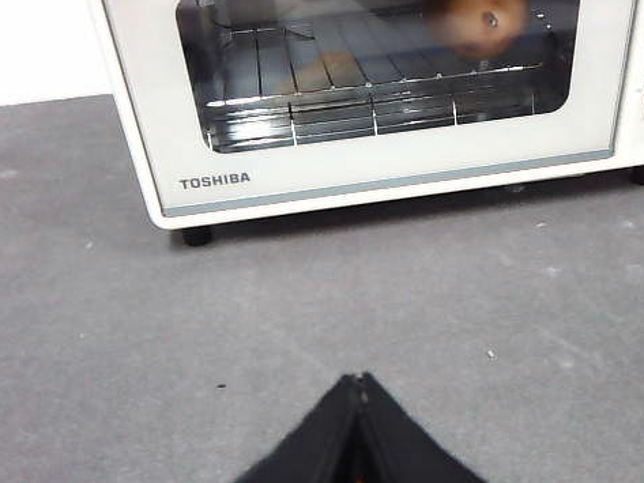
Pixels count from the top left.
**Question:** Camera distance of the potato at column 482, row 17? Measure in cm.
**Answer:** 34.9 centimetres

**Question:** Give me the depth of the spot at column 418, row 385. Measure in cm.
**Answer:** 29.1 centimetres

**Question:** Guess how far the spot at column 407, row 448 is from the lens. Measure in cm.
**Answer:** 9.3 centimetres

